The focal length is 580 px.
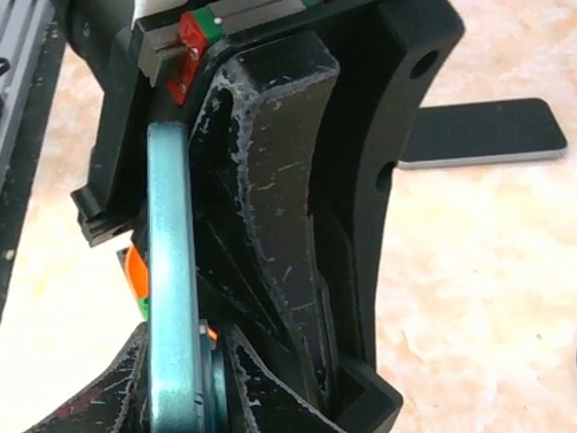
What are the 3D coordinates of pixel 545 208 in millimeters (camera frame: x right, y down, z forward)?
(205, -5, 501)

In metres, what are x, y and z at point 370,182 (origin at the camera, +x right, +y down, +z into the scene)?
(0.020, -0.008, 0.151)

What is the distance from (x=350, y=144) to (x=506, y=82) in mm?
511

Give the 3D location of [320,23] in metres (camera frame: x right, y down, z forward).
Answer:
(0.006, -0.037, 0.115)

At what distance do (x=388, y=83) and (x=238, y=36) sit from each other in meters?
0.037

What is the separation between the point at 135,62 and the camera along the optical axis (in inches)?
4.53

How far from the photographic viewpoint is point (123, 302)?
436 mm

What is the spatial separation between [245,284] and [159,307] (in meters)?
0.070

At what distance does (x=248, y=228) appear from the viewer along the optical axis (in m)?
0.129

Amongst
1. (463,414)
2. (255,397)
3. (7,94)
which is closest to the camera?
(255,397)

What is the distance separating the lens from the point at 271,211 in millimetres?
129

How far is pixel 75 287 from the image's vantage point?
0.444 metres

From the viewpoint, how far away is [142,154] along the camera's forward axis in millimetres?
147

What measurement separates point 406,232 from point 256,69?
1.293 ft

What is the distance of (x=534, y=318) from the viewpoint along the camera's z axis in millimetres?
436

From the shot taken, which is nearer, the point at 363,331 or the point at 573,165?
the point at 363,331

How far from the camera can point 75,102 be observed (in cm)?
58.7

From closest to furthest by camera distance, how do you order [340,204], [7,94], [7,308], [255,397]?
[255,397], [340,204], [7,308], [7,94]

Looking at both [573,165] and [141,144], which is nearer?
[141,144]

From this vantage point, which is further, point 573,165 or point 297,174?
point 573,165

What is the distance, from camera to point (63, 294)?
1.443 ft

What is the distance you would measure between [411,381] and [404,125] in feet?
0.966

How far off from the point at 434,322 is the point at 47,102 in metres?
0.441
